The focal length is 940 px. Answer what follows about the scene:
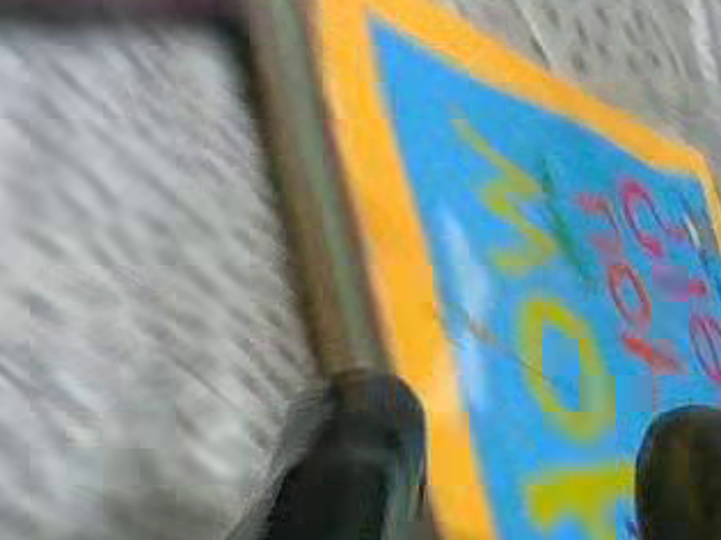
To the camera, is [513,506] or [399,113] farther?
[399,113]

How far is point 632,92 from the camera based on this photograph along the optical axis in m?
0.30

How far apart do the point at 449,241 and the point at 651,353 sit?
0.223 feet

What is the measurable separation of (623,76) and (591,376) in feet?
0.49

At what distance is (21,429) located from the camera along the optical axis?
12.0 centimetres

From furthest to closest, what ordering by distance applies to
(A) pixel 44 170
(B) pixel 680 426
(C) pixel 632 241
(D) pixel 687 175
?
(D) pixel 687 175
(C) pixel 632 241
(A) pixel 44 170
(B) pixel 680 426

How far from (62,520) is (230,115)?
7.6 cm

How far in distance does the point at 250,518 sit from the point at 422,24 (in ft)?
0.46

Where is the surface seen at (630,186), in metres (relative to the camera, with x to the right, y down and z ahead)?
(0.072, -0.022, 0.246)

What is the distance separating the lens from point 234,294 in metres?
0.15

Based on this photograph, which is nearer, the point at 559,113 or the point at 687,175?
the point at 559,113

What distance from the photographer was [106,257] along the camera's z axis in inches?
5.52

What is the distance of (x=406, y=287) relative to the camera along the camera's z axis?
157 millimetres

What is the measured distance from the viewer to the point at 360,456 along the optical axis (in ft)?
0.27

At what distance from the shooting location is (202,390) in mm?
140

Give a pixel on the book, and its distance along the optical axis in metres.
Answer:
(582, 445), 0.171 metres

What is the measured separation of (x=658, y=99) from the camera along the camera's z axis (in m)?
0.32

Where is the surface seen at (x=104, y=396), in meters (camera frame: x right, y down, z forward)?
(-0.035, 0.018, 0.130)
